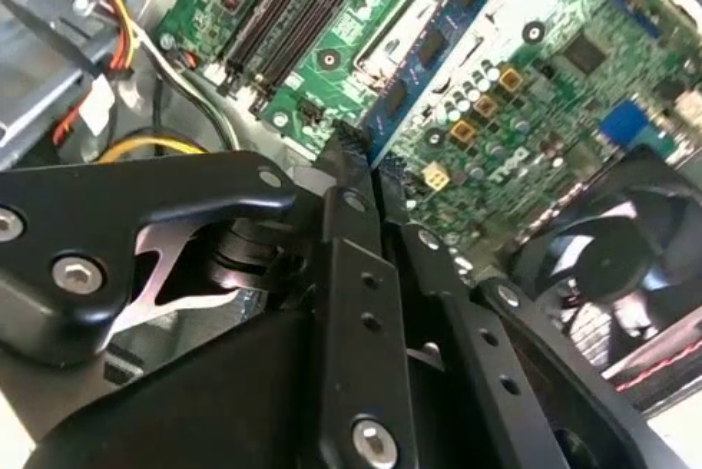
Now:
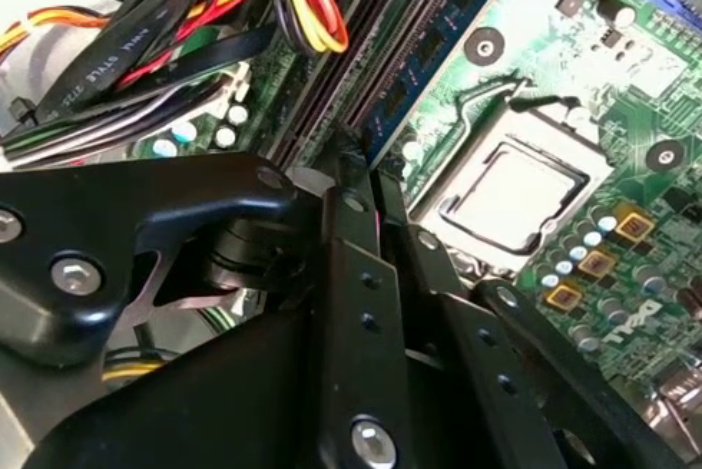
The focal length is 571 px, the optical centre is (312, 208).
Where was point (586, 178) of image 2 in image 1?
[482, 39]
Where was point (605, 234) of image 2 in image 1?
[493, 86]
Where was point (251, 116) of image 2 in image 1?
out of view
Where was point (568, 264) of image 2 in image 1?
[466, 104]
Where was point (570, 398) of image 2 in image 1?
on the gripper
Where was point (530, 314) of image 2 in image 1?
on the gripper
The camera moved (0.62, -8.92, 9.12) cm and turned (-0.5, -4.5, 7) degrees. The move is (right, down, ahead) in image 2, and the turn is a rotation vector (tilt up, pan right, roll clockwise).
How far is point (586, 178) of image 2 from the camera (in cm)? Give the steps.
In image 1: (482, 39)
Lens distortion: small
Corrected for the turn = (482, 39) rotated by (0.5, 4.5, -7) degrees = (509, 6)
Parallax in y = 6 - 178 = -172 px
Pixels from centre = 6 - 208 = -202 px
Depth = (focal length * move down - pixels from centre * move ahead) / parallax = (571 * (-8.92) - (-202) * 9.12) / (-172) = (-5093.32 - (-1842.24)) / (-172) = -3251.08 / (-172) = 18.9 cm
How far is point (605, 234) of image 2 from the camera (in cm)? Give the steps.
In image 1: (493, 86)
Lens distortion: small
Corrected for the turn = (493, 86) rotated by (0.5, 4.5, -7) degrees = (527, 53)
Parallax in y = 53 - 234 = -181 px
Pixels from centre = 53 - 208 = -155 px
Depth = (focal length * move down - pixels from centre * move ahead) / parallax = (571 * (-8.92) - (-155) * 9.12) / (-181) = (-5093.32 - (-1413.6)) / (-181) = -3679.72 / (-181) = 20.3 cm
